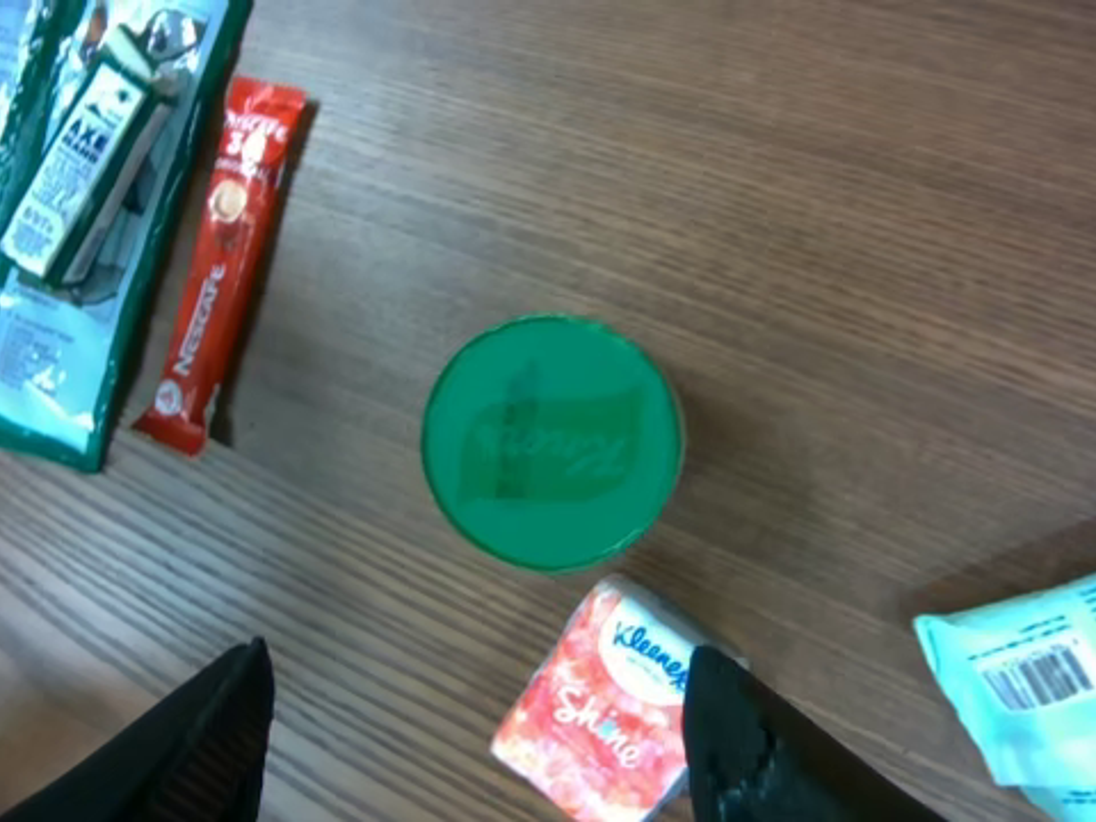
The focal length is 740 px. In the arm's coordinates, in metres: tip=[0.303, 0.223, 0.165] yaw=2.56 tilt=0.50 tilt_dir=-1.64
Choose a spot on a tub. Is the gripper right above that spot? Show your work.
Tub: at (553, 441)
Going straight down, the gripper lands at: (575, 552)
Offset right in the picture ~ -0.005 m
Offset up in the picture ~ 0.028 m
Picture right, in the arm's axes = (cos(yaw), sin(yaw)) = (cos(2.56), sin(2.56)) = (-0.836, 0.549)
Picture up, in the arm's axes = (-sin(yaw), cos(yaw)) = (-0.549, -0.836)
Move = offset right * picture right + offset up * picture up = -0.005 * (-0.836, 0.549) + 0.028 * (-0.549, -0.836) = (-0.011, -0.026) m
Goal = tip + move = (0.303, 0.223) + (-0.011, -0.026) = (0.292, 0.197) m
Length of the move = sqrt((-0.011)**2 + (-0.026)**2) = 0.028 m
Lined up (within 0.02 m)? 0.028 >= 0.02, so no
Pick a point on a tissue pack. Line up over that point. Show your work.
Tissue pack: at (594, 697)
Going straight down, the gripper lands at: (575, 552)
Offset right in the picture ~ -0.001 m
Offset up in the picture ~ -0.058 m
Picture right, in the arm's axes = (cos(yaw), sin(yaw)) = (cos(2.56), sin(2.56)) = (-0.836, 0.549)
Picture up, in the arm's axes = (-sin(yaw), cos(yaw)) = (-0.549, -0.836)
Move = offset right * picture right + offset up * picture up = -0.001 * (-0.836, 0.549) + (-0.058) * (-0.549, -0.836) = (0.033, 0.048) m
Goal = tip + move = (0.303, 0.223) + (0.033, 0.048) = (0.336, 0.271) m
Length of the move = sqrt(0.033**2 + 0.048**2) = 0.058 m
Lined up already (within 0.02 m)? 0.058 >= 0.02, so no
